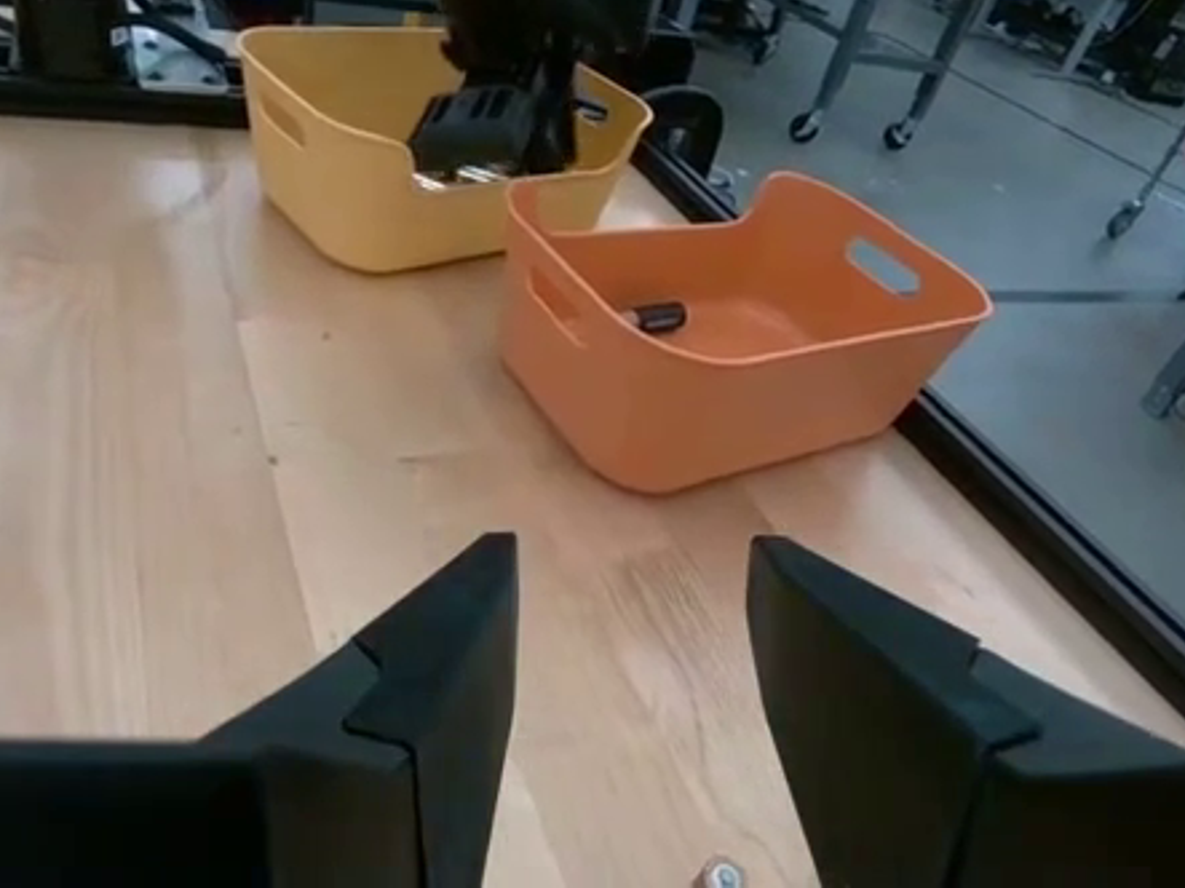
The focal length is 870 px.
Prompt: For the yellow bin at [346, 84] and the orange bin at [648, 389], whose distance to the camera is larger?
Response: the yellow bin

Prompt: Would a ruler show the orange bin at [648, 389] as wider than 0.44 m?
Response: no

